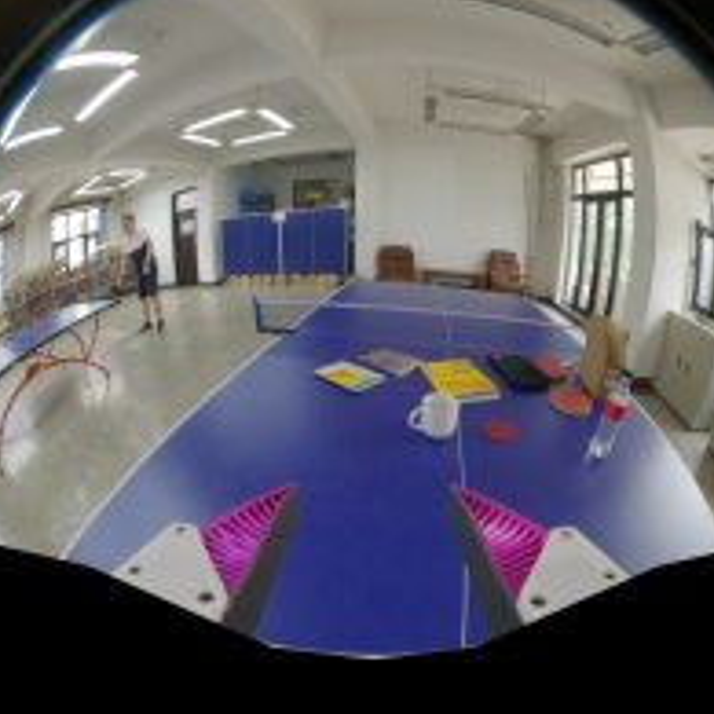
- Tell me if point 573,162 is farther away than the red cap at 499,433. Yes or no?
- Yes
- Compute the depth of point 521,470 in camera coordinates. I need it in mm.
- 623 mm
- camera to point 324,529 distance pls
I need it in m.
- 0.511 m
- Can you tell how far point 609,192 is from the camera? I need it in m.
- 3.149 m
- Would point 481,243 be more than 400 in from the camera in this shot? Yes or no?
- No
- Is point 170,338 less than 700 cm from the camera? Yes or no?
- Yes
